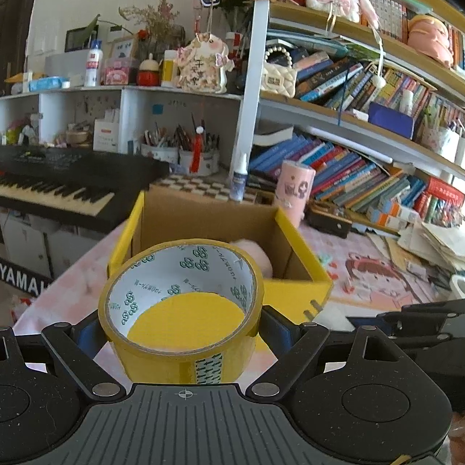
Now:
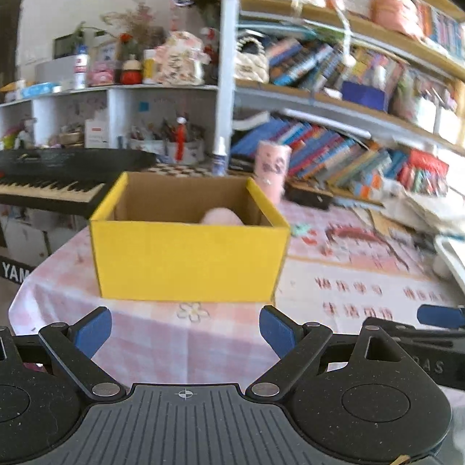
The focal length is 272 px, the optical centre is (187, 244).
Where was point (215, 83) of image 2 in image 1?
[240, 93]
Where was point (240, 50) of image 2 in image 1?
[267, 59]
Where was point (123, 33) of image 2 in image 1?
[141, 30]
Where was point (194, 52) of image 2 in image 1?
[219, 58]
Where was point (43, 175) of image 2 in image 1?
[47, 178]
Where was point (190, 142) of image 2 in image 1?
[205, 152]
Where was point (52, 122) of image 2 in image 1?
[59, 118]
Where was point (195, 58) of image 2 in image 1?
[219, 64]
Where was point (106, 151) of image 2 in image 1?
[116, 156]
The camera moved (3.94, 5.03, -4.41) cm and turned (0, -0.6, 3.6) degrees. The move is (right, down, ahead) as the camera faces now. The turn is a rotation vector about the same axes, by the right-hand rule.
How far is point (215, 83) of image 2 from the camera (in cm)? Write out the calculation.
Same point in image 1: (240, 93)
Lens distortion: too large to triangulate
Depth ≈ 72.8 cm
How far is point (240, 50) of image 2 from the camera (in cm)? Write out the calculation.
Same point in image 1: (267, 59)
Lens distortion: too large to triangulate
Depth ≈ 64.3 cm
